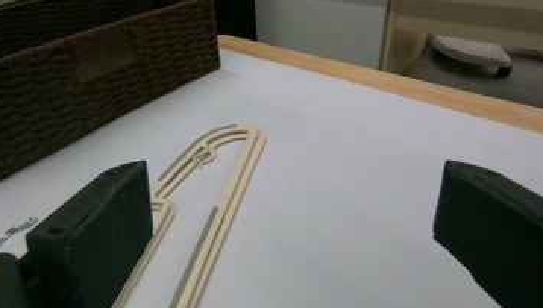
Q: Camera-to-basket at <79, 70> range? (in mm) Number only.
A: 388
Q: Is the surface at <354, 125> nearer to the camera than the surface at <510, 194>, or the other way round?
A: surface at <510, 194>
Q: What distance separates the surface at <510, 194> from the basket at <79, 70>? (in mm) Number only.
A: 437
